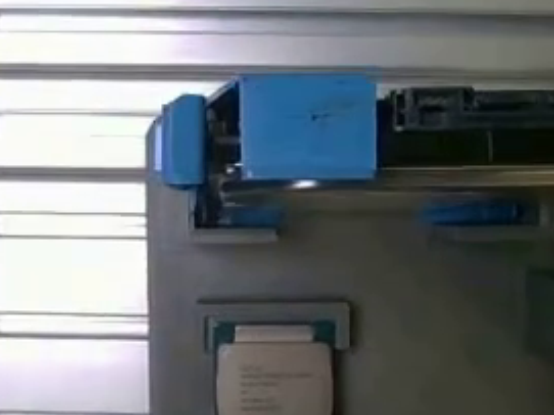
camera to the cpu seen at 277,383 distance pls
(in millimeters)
Around 294 mm.

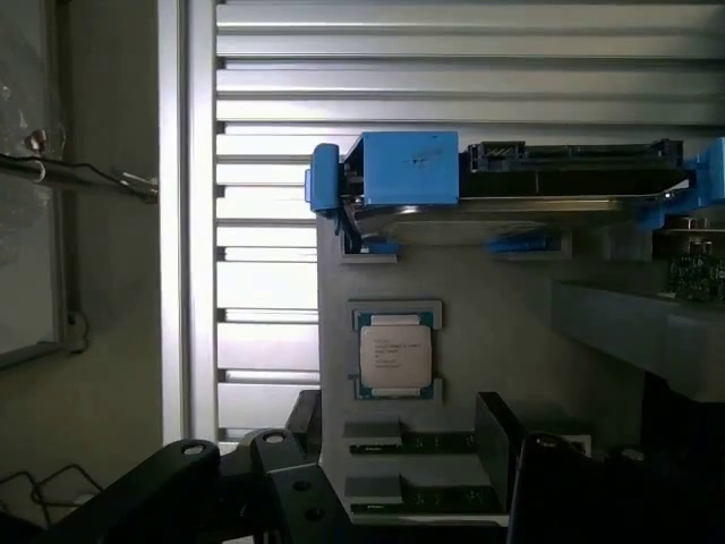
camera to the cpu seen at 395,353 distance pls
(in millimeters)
Around 264 mm.

